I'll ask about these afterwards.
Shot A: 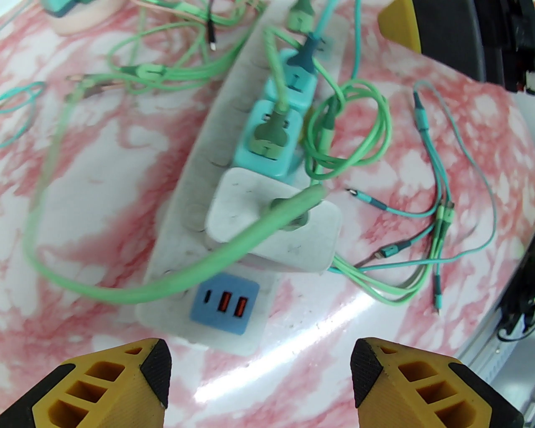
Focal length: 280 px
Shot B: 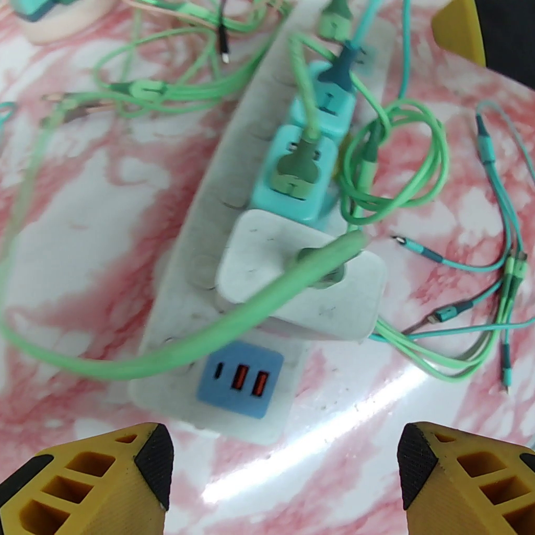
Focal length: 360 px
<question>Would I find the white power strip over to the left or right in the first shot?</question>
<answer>left</answer>
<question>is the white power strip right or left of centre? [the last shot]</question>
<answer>left</answer>
